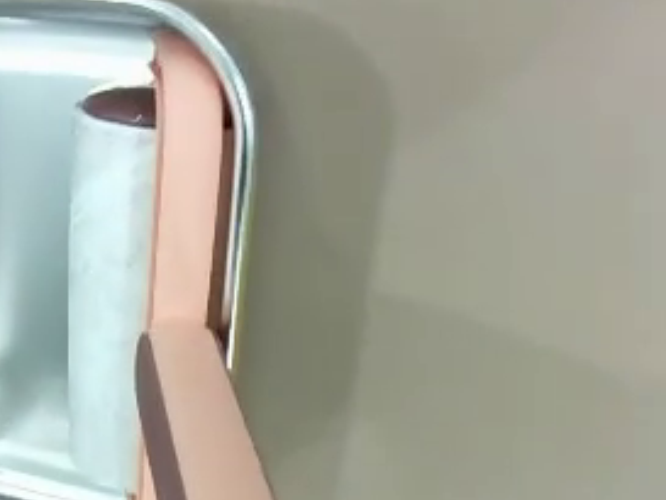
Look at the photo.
Compute the depth of the surface at (13, 174) in camera coordinates. I need it in millimeters.
The surface at (13, 174) sits about 251 mm away.
Taking the surface at (169, 152) as the closer one, how much farther is the surface at (550, 486)? I need it in millimeters.
Roughly 80 mm.
Between the surface at (481, 486) and the surface at (237, 130), which is at greater depth?
The surface at (481, 486) is further.
what is distance of the surface at (581, 164) to the camera
I need it in millimeters.
Roughly 235 mm from the viewpoint.
The surface at (13, 174) from the surface at (581, 164), distance? I need it in millimeters.
~163 mm
Could you estimate how far the surface at (37, 135) is from the camera? I need it in millimeters.
It's 247 mm away.
